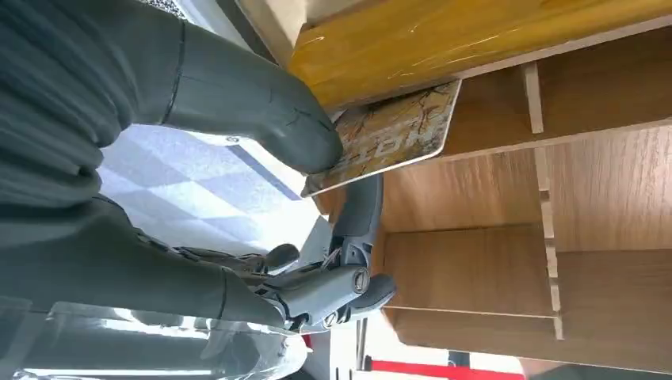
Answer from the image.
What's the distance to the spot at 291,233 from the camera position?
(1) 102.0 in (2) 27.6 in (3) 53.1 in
1
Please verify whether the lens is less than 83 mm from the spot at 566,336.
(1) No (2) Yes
1
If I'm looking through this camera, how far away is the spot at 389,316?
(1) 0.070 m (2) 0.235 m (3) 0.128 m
2
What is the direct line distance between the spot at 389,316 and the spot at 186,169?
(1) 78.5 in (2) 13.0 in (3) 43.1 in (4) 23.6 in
1
